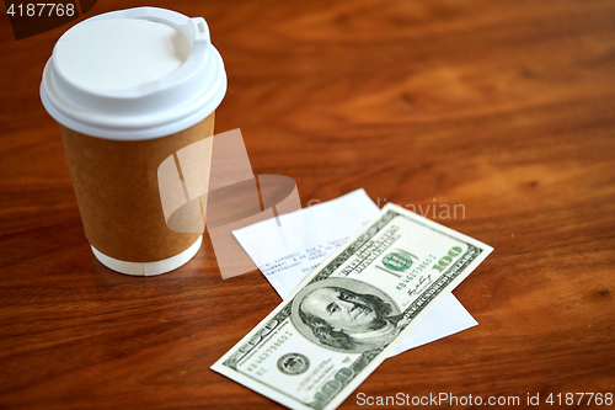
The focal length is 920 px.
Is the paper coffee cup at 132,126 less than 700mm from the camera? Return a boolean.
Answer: True
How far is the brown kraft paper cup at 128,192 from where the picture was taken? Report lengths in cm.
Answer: 46.7
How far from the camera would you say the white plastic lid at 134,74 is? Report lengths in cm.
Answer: 44.2
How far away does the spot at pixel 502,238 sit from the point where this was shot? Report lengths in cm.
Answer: 55.4
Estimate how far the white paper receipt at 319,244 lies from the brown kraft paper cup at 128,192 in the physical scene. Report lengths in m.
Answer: 0.132
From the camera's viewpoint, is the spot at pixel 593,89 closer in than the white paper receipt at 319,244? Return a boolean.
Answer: False
